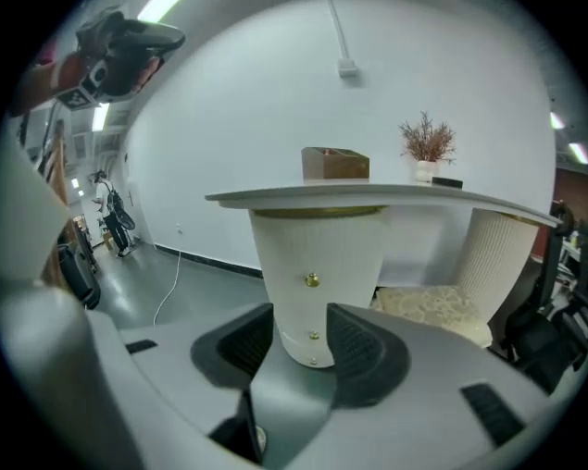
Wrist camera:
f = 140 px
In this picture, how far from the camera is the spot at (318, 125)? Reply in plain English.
The spot at (318, 125) sits 59.4 centimeters from the camera.
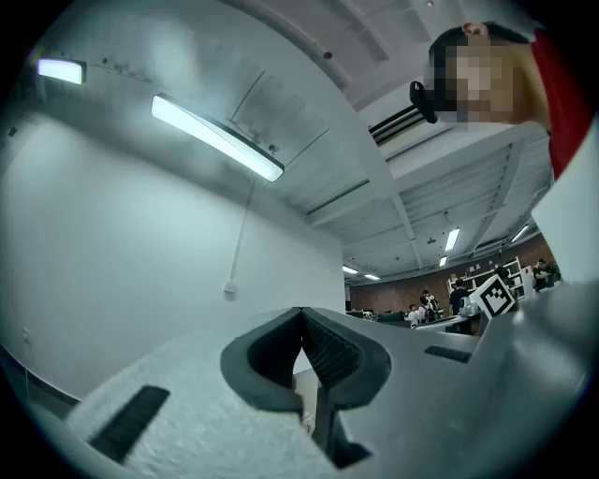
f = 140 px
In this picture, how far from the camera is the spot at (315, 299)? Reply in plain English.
The spot at (315, 299) sits 186.1 centimeters from the camera.
